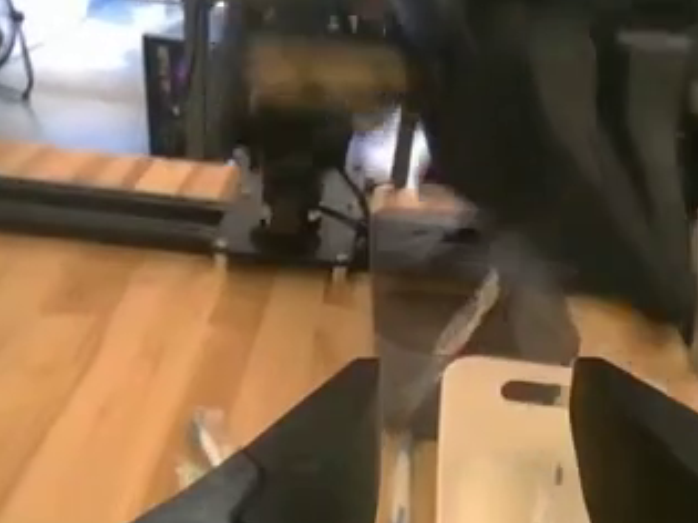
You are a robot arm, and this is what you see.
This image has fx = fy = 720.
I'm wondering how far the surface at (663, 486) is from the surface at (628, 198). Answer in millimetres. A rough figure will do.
approx. 102mm
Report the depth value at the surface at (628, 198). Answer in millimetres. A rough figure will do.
approx. 161mm
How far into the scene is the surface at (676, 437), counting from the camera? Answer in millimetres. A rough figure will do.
approx. 75mm
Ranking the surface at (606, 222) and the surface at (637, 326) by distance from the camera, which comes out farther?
the surface at (637, 326)
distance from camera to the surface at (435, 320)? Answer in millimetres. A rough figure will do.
approx. 587mm
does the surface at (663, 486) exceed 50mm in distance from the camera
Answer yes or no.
yes
